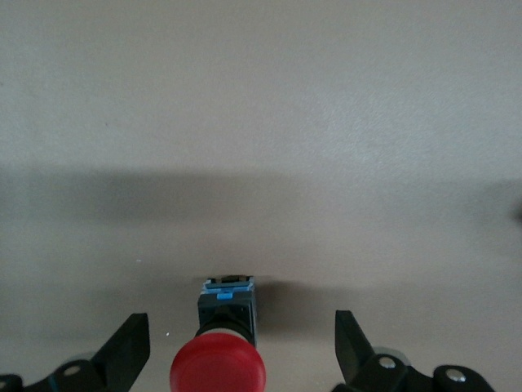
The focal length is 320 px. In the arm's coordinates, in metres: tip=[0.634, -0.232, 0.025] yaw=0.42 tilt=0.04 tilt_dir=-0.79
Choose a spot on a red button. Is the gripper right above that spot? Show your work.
Red button: pixel (216, 363)
Going straight down, the gripper lands at: (243, 319)
Error right in the image ≈ -0.009 m
Error up in the image ≈ 0.003 m
Image right, in the arm's axes = (cos(yaw), sin(yaw)) = (cos(0.42), sin(0.42)) = (0.913, 0.408)
Image up, in the arm's axes = (-sin(yaw), cos(yaw)) = (-0.408, 0.913)
Move = error right × image right + error up × image up = -0.009 × (0.913, 0.408) + 0.003 × (-0.408, 0.913) = (-0.009, -0.001) m
New position = tip + move = (0.634, -0.232) + (-0.009, -0.001) = (0.625, -0.233) m
Distance to move = √((-0.009)² + (-0.001)²) = 0.009 m
Lined up (within 0.02 m)? 0.009 < 0.02, so yes
